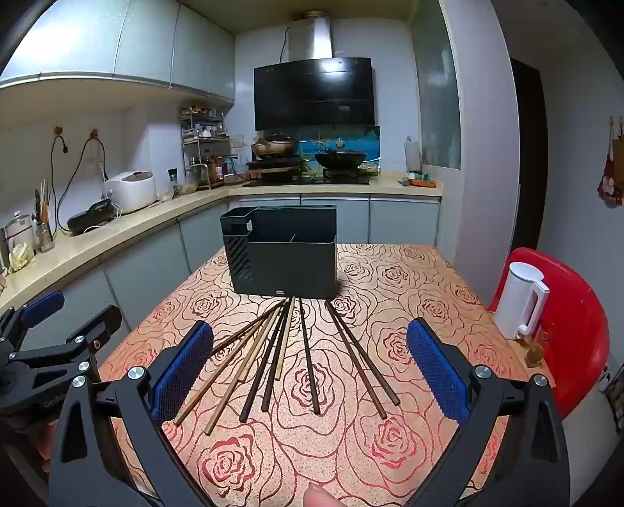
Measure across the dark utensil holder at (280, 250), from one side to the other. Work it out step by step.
Real span: about 16.8 cm
Edges: (278, 206), (280, 295)
Span in pixels = sqrt((280 - 278)^2 + (295 - 206)^2) = 89 px
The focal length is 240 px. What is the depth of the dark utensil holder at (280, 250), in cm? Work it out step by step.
Distance from the camera = focal length * real span / span in pixels = 240 * 16.8 / 89 = 45.3 cm
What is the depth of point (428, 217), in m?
1.149
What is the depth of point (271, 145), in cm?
133.1
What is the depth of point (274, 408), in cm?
23.5
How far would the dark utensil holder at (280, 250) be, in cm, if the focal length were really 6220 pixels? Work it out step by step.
Distance from the camera = focal length * real span / span in pixels = 6220 * 16.8 / 89 = 1174.1 cm
